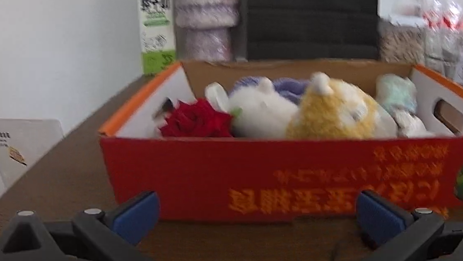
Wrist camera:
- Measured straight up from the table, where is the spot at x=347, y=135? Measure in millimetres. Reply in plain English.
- Its height is 74 millimeters.
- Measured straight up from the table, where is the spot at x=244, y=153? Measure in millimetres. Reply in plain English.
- It's 64 millimeters up.
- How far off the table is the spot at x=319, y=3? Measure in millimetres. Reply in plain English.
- Its height is 142 millimeters.
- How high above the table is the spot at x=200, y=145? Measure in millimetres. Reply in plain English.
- It's 70 millimeters up.
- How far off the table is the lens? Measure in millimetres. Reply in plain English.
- It's 157 millimeters up.
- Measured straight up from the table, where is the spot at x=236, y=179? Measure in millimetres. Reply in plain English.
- It's 45 millimeters up.
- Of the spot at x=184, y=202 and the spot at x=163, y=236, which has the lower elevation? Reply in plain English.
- It's the spot at x=163, y=236.
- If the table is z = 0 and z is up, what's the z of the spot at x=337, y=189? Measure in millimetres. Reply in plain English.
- It's 34 millimeters up.
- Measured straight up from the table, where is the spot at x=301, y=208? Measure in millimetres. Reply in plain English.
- It's 18 millimeters up.
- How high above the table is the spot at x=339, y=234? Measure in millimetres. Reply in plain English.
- It's 0 millimeters up.
